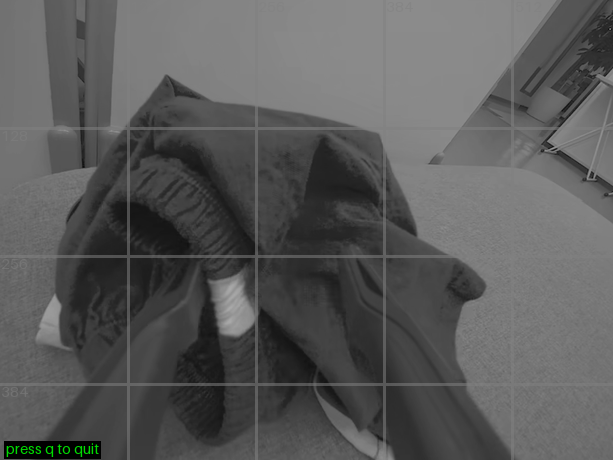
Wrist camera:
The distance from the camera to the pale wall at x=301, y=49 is 0.557 metres.
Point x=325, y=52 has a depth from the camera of 0.588 metres.
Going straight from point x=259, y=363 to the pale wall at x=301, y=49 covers 0.573 metres.
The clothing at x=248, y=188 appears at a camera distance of 0.097 metres.
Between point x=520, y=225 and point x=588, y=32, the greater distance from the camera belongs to point x=588, y=32.
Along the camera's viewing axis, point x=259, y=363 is 0.108 metres out.
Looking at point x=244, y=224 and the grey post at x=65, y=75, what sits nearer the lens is point x=244, y=224.
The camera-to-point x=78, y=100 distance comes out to 0.418 metres.
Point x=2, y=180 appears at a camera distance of 0.424 metres.
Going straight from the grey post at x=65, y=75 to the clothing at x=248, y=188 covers 0.466 metres.
